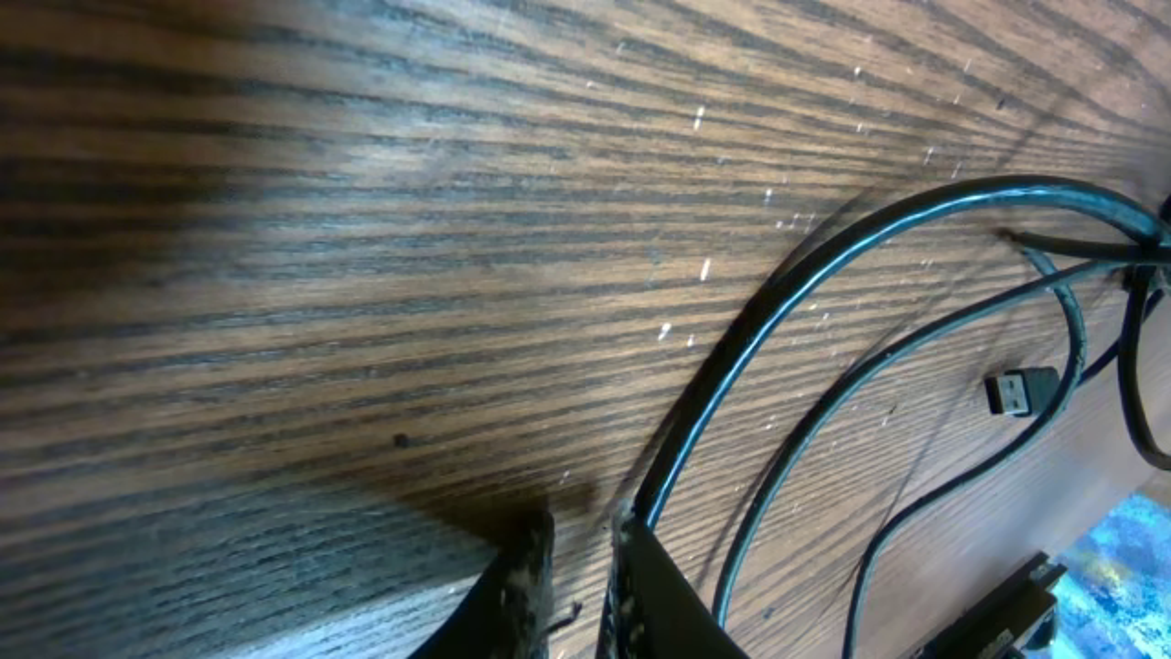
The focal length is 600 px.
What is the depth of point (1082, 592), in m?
0.793
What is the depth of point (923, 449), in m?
0.185
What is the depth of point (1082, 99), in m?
0.130
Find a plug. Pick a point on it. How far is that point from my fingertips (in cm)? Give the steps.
Where the fingertips would meet: at (581, 541), depth: about 9.5 cm
Plug: at (1018, 390), depth: about 18.5 cm
Forward = object depth - fingertip depth = 18.5 - 9.5 = 9.0 cm
Right of the fingertips: about 13.6 cm
Down from the fingertips: about -1.5 cm
Distance = sqrt(forward^2 + right^2 + down^2) = sqrt(9.0^2 + 13.6^2 + (-1.5)^2) = 16.4 cm
